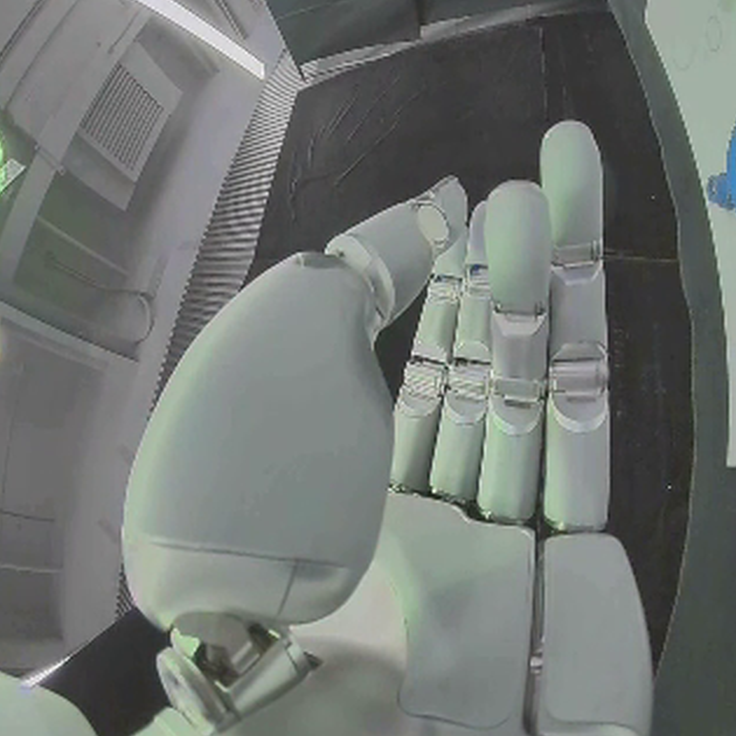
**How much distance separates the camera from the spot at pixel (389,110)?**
The spot at pixel (389,110) sits about 96.1 centimetres away.

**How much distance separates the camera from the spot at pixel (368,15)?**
The spot at pixel (368,15) sits about 90.2 centimetres away.

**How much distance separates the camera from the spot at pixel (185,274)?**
The spot at pixel (185,274) sits about 133.6 centimetres away.

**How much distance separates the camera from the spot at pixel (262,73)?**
The spot at pixel (262,73) sits about 146.7 centimetres away.

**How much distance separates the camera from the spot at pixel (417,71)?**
The spot at pixel (417,71) sits about 94.2 centimetres away.

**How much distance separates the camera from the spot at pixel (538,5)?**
The spot at pixel (538,5) sits about 74.2 centimetres away.

